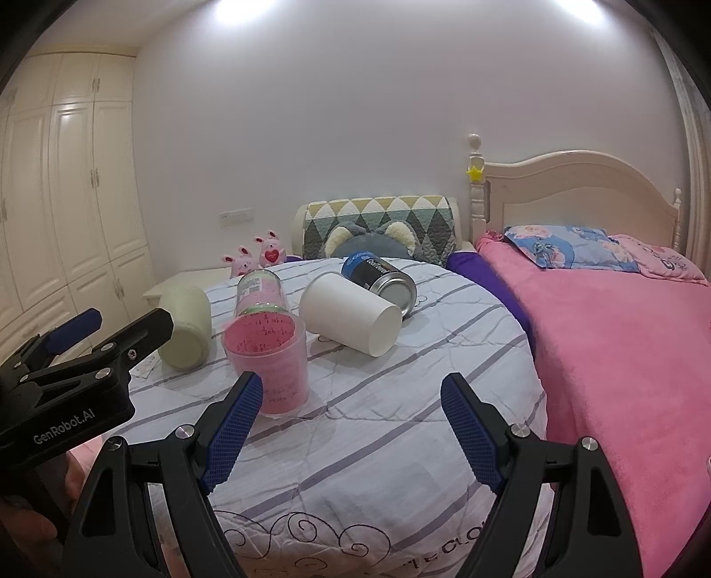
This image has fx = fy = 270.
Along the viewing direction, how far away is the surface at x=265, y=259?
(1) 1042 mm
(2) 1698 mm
(1) 1042 mm
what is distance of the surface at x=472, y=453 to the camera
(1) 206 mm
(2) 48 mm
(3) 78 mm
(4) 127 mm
(3) 78 mm
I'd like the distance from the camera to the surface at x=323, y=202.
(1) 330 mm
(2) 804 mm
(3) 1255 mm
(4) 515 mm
(3) 1255 mm
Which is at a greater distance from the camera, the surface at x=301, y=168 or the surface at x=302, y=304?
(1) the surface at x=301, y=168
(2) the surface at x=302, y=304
(1) the surface at x=301, y=168
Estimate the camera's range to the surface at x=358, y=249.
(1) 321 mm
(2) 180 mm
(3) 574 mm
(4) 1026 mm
(4) 1026 mm
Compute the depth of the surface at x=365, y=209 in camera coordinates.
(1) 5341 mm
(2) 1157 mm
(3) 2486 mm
(2) 1157 mm
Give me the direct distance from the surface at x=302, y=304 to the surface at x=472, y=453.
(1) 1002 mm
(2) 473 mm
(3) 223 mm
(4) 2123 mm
(3) 223 mm
